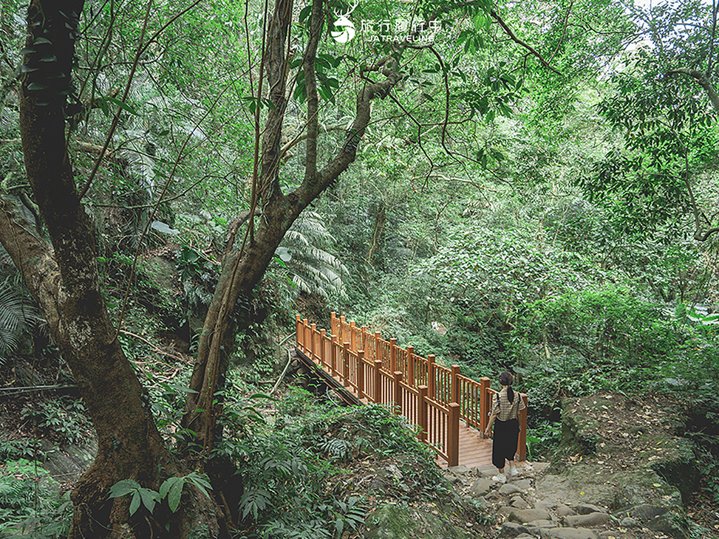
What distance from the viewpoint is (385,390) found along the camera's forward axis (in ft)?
23.1

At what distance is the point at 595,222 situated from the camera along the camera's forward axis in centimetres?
959

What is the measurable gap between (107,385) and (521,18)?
31.3 ft

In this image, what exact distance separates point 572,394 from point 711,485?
2979mm

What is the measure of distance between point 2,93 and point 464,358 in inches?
455

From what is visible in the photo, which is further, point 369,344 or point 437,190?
point 437,190

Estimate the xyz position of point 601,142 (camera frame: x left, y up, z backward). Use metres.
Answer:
(-6.93, 3.65, -12.34)

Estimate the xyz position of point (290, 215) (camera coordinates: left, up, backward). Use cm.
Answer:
(47, 37, -307)

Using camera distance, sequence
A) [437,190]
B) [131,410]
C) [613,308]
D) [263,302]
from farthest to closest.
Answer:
[437,190] → [613,308] → [263,302] → [131,410]

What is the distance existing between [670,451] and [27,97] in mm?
6200

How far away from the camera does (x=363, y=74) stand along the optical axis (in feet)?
11.0

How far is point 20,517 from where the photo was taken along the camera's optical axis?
3.80 meters

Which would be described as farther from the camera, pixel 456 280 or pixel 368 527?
pixel 456 280

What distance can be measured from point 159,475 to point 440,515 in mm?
2404

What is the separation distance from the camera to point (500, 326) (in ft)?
43.9

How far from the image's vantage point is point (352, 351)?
8.05 m

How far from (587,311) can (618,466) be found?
3.43m

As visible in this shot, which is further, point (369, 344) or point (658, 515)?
point (369, 344)

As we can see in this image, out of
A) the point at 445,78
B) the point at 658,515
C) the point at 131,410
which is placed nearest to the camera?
the point at 131,410

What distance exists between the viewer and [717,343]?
674cm

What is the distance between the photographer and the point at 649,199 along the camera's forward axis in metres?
6.76

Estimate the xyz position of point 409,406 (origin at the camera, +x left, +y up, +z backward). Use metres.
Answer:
(-0.75, -2.02, -6.42)

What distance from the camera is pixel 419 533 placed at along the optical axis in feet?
10.7
